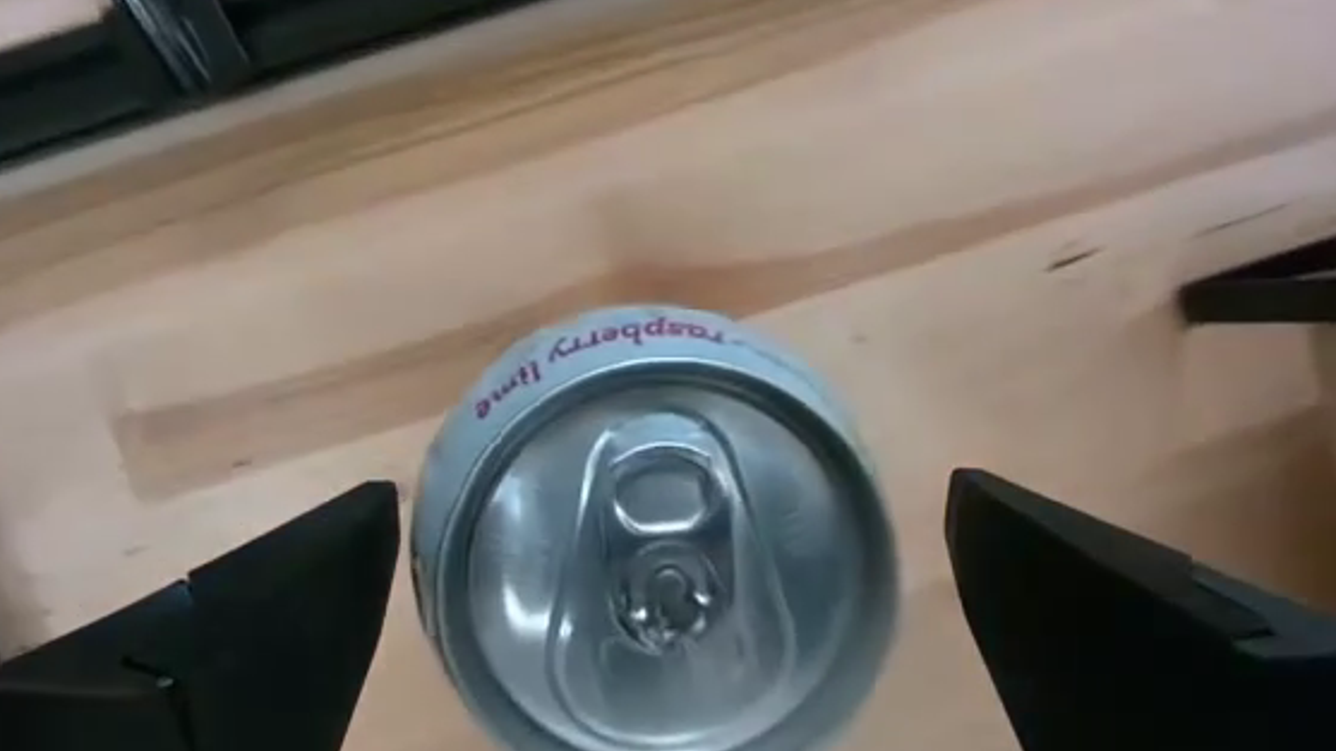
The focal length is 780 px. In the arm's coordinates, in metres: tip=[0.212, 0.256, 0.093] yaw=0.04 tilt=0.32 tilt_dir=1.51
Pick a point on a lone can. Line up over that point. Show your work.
Lone can: pixel (651, 567)
Where the gripper would land: (654, 518)
Error right in the picture ~ -0.001 m
Error up in the picture ~ -0.005 m
Picture right, in the arm's axes = (cos(yaw), sin(yaw)) = (cos(0.04), sin(0.04)) = (0.999, 0.040)
Picture up, in the arm's axes = (-sin(yaw), cos(yaw)) = (-0.040, 0.999)
Move = error right * picture right + error up * picture up = -0.001 * (0.999, 0.040) + (-0.005) * (-0.040, 0.999) = (-0.001, -0.005) m
New position = tip + move = (0.212, 0.256) + (-0.001, -0.005) = (0.211, 0.251) m
Length of the move = sqrt((-0.001)**2 + (-0.005)**2) = 0.005 m
Lined up to begin with (within 0.02 m)? 0.005 < 0.02, so yes
